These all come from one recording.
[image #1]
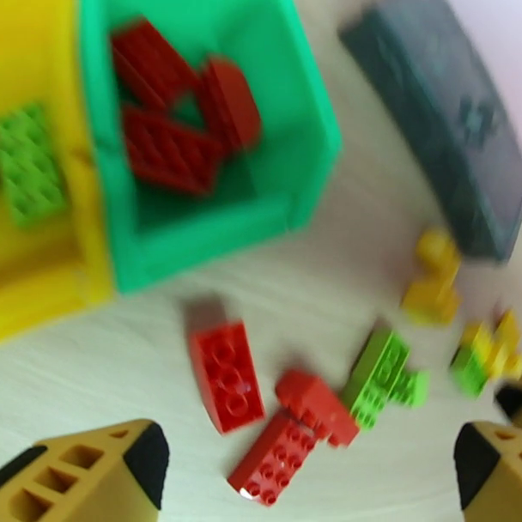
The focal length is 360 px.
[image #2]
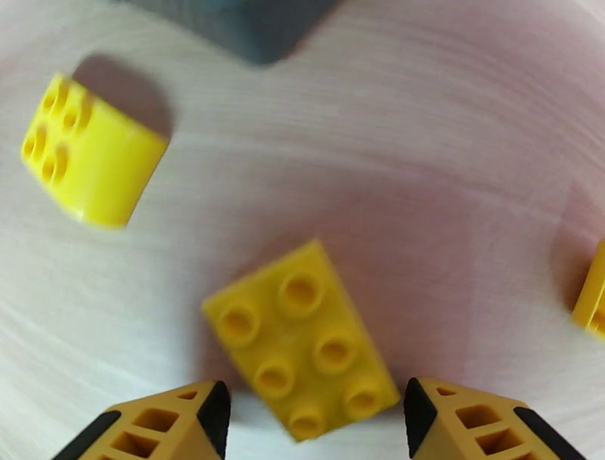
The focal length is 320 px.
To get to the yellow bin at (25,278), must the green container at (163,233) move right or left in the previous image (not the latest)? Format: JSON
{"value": "left"}
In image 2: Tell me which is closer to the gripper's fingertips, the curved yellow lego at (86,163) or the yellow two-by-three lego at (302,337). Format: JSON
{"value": "yellow two-by-three lego"}
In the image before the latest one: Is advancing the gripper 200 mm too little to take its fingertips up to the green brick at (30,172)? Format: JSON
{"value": false}
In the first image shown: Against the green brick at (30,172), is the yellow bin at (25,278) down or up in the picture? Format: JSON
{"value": "down"}
